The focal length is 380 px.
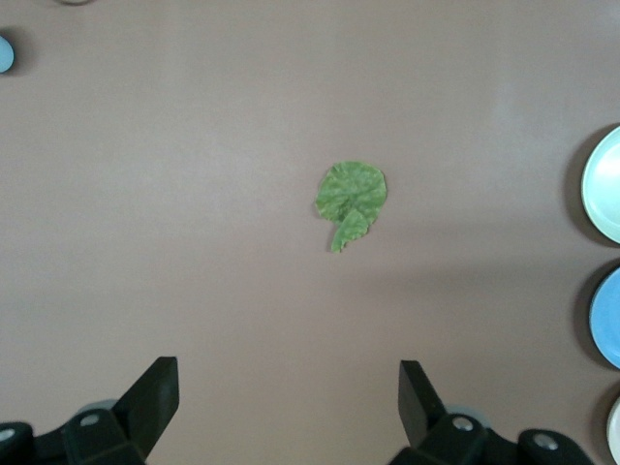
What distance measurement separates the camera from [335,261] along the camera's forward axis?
61.7 centimetres

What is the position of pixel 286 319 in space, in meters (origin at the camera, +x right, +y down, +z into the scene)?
(-0.045, 0.139, 0.632)

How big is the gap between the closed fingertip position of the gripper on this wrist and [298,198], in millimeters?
461

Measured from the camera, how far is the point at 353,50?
579 millimetres

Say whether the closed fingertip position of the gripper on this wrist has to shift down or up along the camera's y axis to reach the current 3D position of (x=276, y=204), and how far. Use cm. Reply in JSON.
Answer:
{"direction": "up", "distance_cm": 11.4}

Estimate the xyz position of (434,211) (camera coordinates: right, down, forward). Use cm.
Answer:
(19.5, -4.0, 60.2)

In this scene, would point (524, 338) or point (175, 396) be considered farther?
point (524, 338)

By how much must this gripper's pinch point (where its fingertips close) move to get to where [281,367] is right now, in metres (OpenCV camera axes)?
(-0.044, 0.162, 0.477)

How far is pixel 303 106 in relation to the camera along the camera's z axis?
59.1 centimetres

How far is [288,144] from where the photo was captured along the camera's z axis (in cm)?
59.9

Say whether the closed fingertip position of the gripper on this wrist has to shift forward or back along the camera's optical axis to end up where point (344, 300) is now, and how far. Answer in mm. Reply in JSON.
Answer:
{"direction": "forward", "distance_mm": 460}

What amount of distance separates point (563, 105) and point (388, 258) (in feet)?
1.17

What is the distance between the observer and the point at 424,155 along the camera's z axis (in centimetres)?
59.3

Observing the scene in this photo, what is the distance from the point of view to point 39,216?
628mm

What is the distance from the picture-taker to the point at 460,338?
62.3 cm

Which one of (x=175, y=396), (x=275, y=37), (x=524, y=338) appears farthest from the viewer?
(x=524, y=338)

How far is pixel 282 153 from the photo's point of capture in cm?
60.1

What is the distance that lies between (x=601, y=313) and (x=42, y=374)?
95.2cm

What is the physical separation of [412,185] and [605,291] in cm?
35.0

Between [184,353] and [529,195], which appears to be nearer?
[529,195]

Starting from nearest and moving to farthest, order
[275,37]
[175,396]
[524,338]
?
[175,396], [275,37], [524,338]

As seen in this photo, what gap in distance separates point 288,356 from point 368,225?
26.1 centimetres

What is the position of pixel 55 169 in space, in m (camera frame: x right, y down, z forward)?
(-0.427, -0.112, 0.618)

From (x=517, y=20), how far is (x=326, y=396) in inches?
26.47

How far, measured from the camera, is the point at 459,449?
0.09m

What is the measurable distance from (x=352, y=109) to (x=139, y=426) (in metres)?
0.55

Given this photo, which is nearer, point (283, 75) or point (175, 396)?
point (175, 396)
